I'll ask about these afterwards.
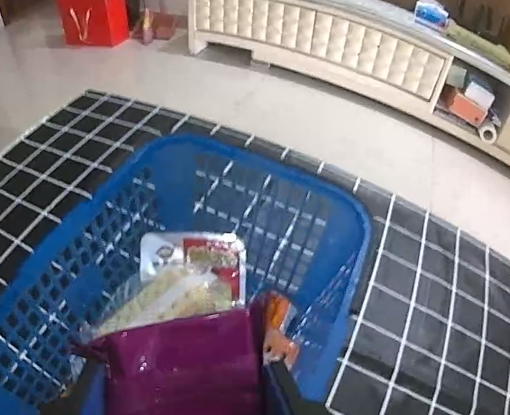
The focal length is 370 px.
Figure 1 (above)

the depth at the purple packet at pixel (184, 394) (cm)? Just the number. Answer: 10.3
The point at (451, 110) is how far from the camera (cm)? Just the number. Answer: 140.1
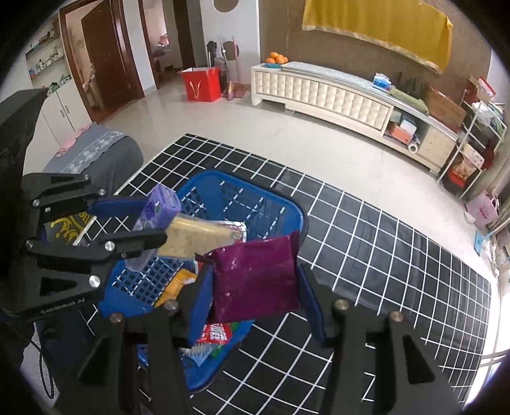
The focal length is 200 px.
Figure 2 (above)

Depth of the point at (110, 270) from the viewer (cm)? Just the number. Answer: 9.2
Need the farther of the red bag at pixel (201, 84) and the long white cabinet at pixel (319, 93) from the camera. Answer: red bag
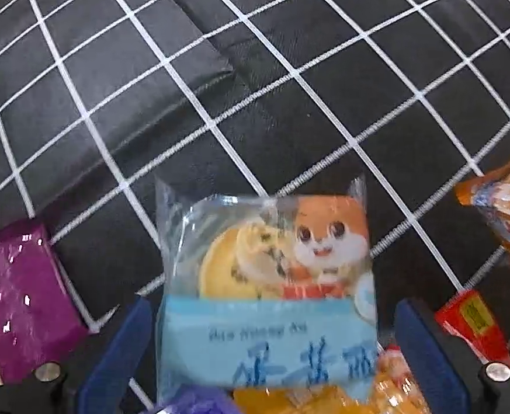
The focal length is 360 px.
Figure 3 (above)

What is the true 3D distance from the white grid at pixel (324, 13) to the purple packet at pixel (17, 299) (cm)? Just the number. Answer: 22.3
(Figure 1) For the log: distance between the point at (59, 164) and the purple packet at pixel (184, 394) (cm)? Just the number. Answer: 42.7
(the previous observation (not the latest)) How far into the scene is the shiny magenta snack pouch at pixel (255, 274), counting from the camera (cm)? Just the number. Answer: 11.5
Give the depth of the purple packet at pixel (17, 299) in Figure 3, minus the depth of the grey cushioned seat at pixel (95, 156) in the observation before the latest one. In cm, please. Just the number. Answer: -45.1
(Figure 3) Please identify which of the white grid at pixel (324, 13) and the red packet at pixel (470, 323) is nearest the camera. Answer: red packet
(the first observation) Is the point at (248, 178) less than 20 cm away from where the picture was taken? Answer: nope
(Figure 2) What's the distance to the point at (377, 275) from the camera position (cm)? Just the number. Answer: 30.8
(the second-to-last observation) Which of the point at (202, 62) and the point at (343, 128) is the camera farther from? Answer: point at (202, 62)
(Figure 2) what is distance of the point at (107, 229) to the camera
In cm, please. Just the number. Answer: 38.4
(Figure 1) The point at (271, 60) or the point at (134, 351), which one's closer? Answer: point at (134, 351)
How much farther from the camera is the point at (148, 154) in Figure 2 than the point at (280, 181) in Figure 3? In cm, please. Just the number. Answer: 112.9
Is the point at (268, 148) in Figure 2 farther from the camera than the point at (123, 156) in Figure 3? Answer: yep
